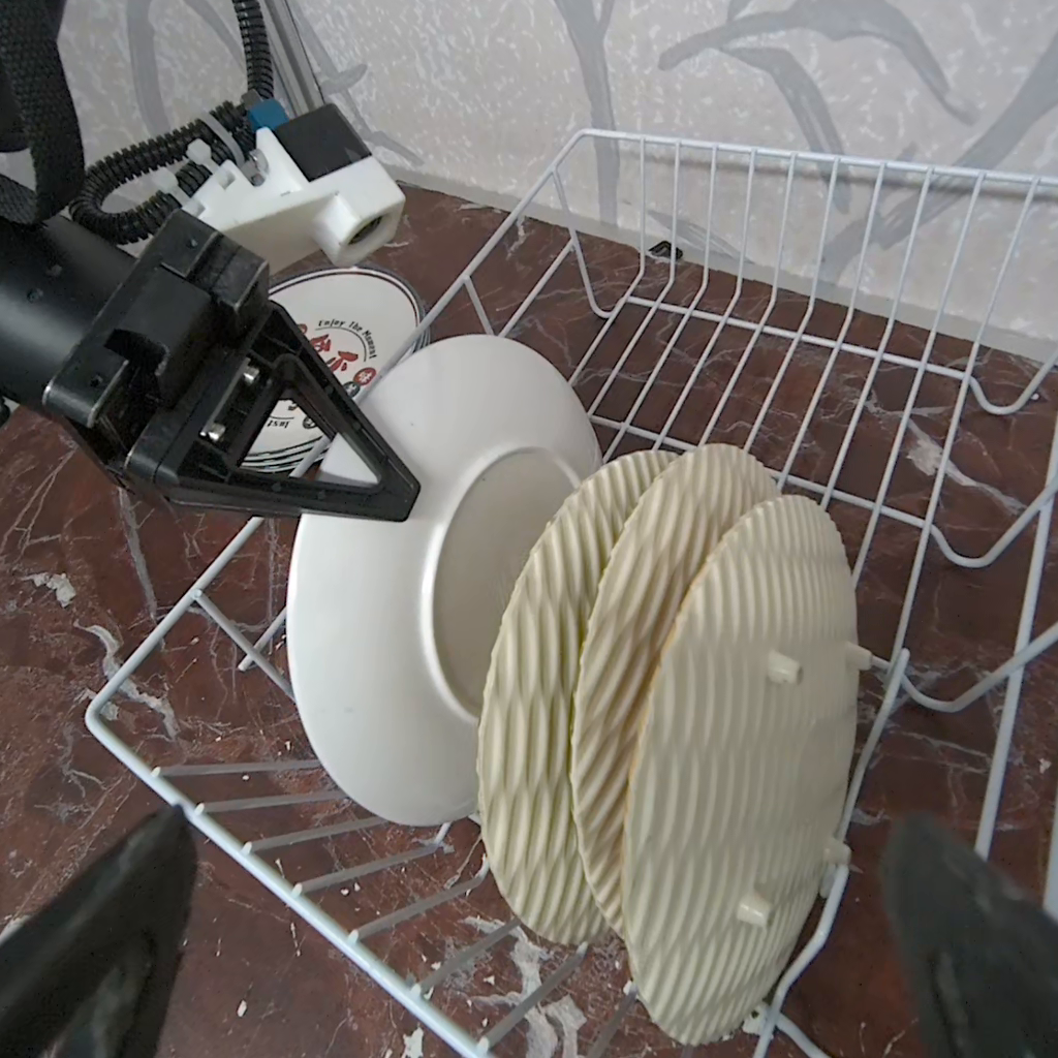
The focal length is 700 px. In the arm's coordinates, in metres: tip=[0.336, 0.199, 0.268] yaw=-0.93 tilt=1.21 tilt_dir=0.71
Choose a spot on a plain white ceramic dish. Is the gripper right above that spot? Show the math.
Plain white ceramic dish: at (399, 592)
Where the gripper would land: (632, 996)
Gap right in the picture ≈ -0.071 m
Gap up in the picture ≈ 0.108 m
Picture right, in the arm's axes = (cos(yaw), sin(yaw)) = (cos(-0.93), sin(-0.93)) = (0.598, -0.802)
Picture up, in the arm's axes = (-sin(yaw), cos(yaw)) = (0.802, 0.598)
Move = gap right × picture right + gap up × picture up = -0.071 × (0.598, -0.802) + 0.108 × (0.802, 0.598) = (0.044, 0.122) m
Goal = tip + move = (0.336, 0.199) + (0.044, 0.122) = (0.380, 0.321) m
Length of the move = √(0.044² + 0.122²) = 0.130 m
Lined up (within 0.02 m)? 0.130 ≥ 0.02, so no
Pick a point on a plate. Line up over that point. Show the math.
Plate: at (536, 657)
Where the gripper would land: (632, 996)
Gap right in the picture ≈ -0.020 m
Gap up in the picture ≈ 0.077 m
Picture right, in the arm's axes = (cos(yaw), sin(yaw)) = (cos(-0.93), sin(-0.93)) = (0.598, -0.802)
Picture up, in the arm's axes = (-sin(yaw), cos(yaw)) = (0.802, 0.598)
Move = gap right × picture right + gap up × picture up = -0.020 × (0.598, -0.802) + 0.077 × (0.802, 0.598) = (0.050, 0.062) m
Goal = tip + move = (0.336, 0.199) + (0.050, 0.062) = (0.386, 0.261) m
Length of the move = √(0.050² + 0.062²) = 0.080 m
Lined up before moving (within 0.02 m)? 0.080 ≥ 0.02, so no
